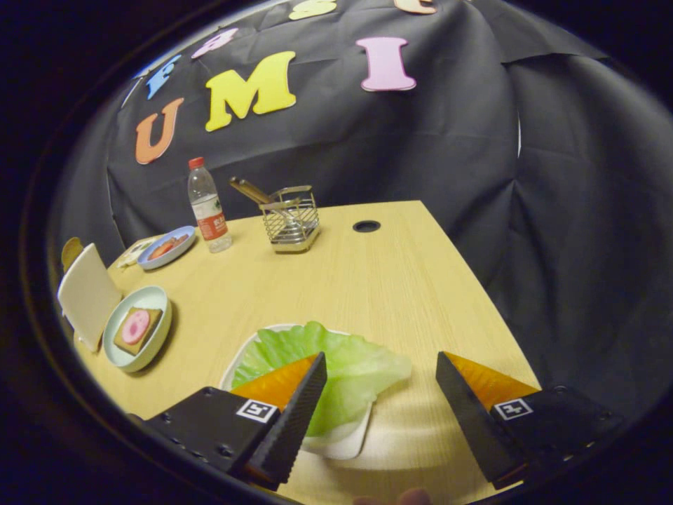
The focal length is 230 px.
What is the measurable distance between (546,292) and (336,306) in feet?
2.101

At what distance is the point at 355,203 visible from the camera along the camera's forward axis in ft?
2.330

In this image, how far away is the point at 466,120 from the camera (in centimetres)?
49.0

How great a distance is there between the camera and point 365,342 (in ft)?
0.591

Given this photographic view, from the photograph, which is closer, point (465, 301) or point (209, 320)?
point (465, 301)

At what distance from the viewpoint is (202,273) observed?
406mm

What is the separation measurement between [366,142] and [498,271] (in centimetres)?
73.5

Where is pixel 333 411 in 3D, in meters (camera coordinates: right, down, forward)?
(-0.011, 0.136, 0.129)

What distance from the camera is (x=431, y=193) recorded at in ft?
2.152

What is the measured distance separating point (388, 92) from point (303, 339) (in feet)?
2.388

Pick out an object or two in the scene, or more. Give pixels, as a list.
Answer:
- white tray (342,442)

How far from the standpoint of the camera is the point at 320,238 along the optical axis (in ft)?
1.382

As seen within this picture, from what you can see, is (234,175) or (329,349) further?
(234,175)

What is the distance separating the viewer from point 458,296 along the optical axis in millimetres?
221

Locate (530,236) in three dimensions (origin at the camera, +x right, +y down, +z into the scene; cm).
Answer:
(58.8, -6.4, 50.5)

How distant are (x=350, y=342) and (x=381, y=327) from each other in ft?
0.148

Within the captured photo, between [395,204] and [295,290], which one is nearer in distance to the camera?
[295,290]

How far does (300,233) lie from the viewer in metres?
0.389
